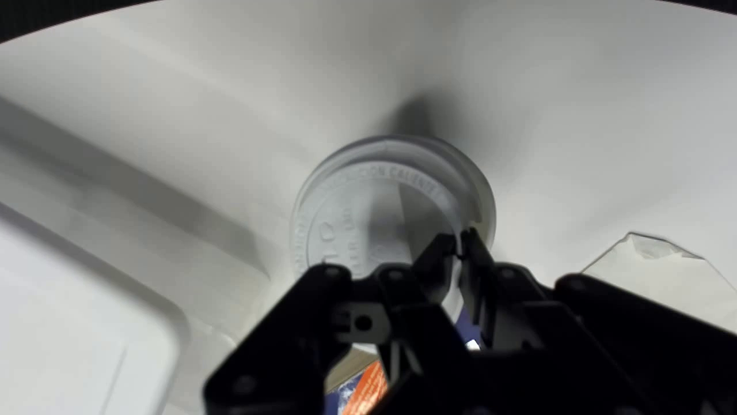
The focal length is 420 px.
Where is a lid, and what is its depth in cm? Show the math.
Location: (357, 214)
Opposite edges: (292, 227), (482, 176)
Size in pixels = sqrt((482 - 292)**2 + (227 - 176)**2) = 197 px
Physical size ~ 9.0 cm
Distance from the camera = focal length * physical size / size in pixels = 420 * 9.0 / 197 = 19.2 cm
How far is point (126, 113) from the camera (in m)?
0.307
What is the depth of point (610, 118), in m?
0.278
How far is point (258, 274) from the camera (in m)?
0.317
